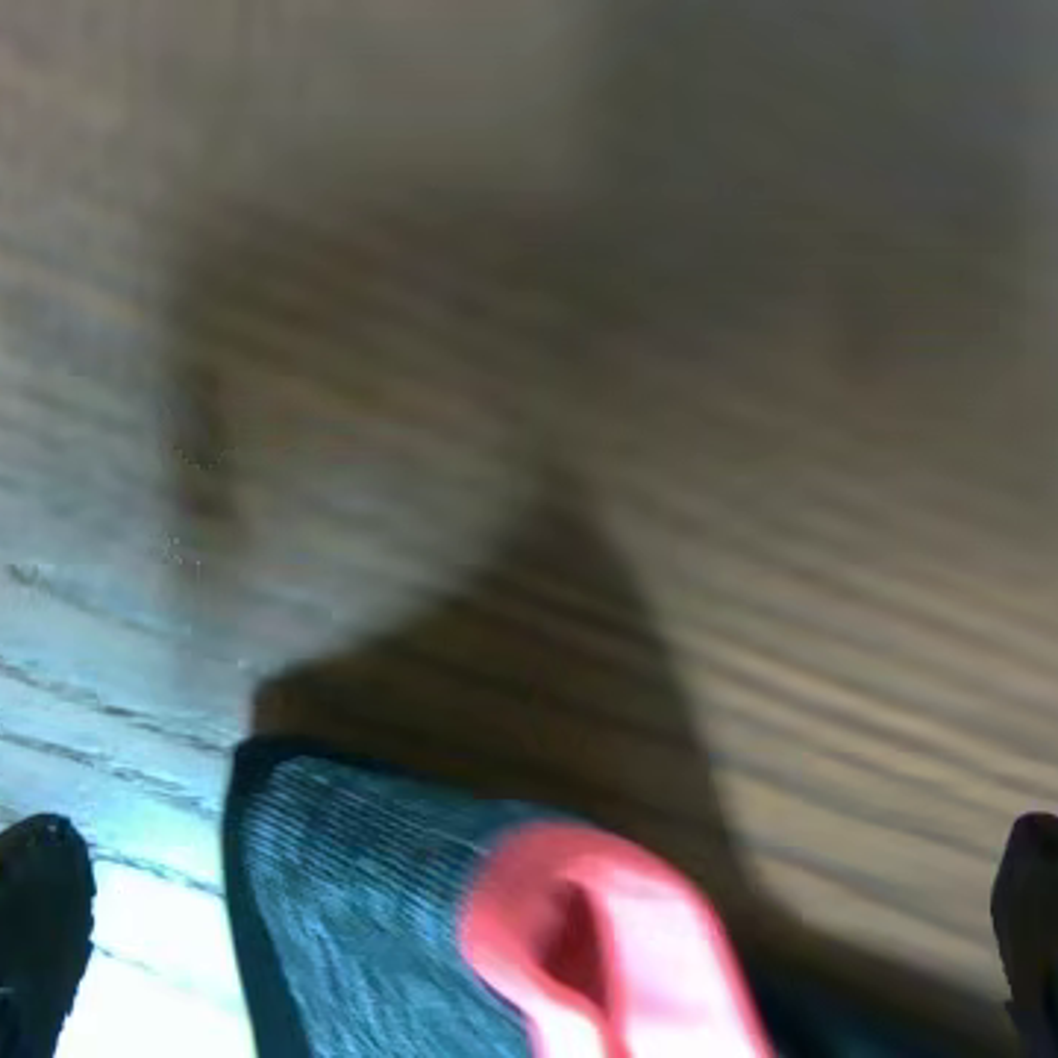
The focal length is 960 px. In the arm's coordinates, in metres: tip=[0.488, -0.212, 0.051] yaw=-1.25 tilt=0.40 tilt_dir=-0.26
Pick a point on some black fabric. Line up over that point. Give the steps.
Black fabric: at (360, 841)
Spot straight below the gripper: (483, 796)
Error right in the picture ≈ -0.014 m
Error up in the picture ≈ -0.008 m
Picture right, in the arm's axes = (cos(yaw), sin(yaw)) = (cos(-1.25), sin(-1.25)) = (0.315, -0.949)
Picture up, in the arm's axes = (-sin(yaw), cos(yaw)) = (0.949, 0.315)
Move = error right × picture right + error up × picture up = -0.014 × (0.315, -0.949) + (-0.008) × (0.949, 0.315) = (-0.012, 0.011) m
Target = tip + move = (0.488, -0.212) + (-0.012, 0.011) = (0.476, -0.201) m
Distance to move = √((-0.012)² + 0.011²) = 0.016 m
Lined up already (within 0.02 m)? 0.016 < 0.02, so yes
